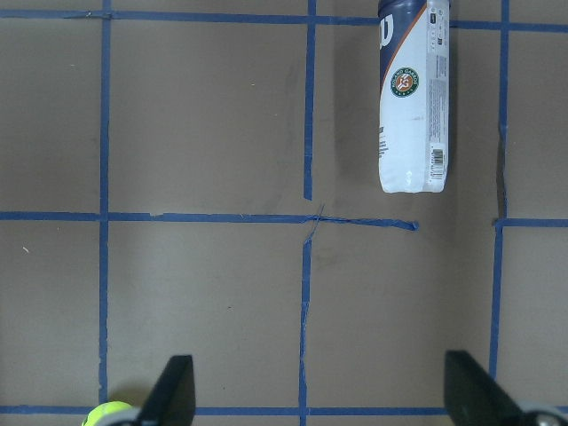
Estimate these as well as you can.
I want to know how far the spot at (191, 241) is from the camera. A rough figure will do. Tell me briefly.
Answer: Roughly 50 cm.
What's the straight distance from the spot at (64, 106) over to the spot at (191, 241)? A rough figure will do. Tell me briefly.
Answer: Around 22 cm, point to point.
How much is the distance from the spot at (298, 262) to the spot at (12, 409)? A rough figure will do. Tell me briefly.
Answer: Roughly 39 cm.
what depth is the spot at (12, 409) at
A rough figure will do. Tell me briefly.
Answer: It's about 50 cm away.
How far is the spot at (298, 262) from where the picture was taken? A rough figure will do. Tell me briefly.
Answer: Somewhere near 50 cm.
